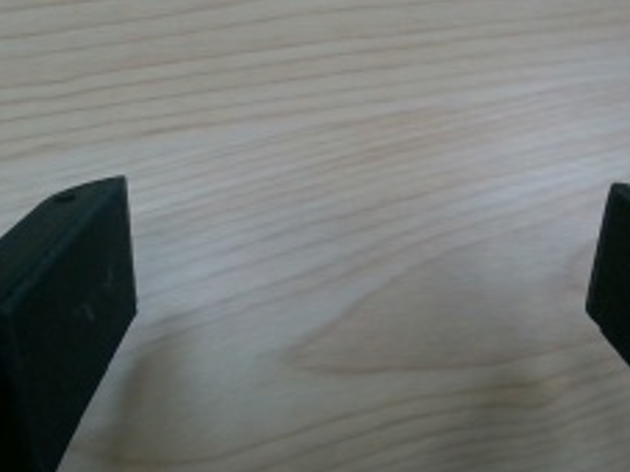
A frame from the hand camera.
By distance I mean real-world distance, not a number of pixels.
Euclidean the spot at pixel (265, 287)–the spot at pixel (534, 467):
5.7 cm
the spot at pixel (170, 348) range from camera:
11.1 cm
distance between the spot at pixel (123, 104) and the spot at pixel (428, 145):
7.0 cm
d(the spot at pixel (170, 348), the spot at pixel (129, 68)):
7.0 cm
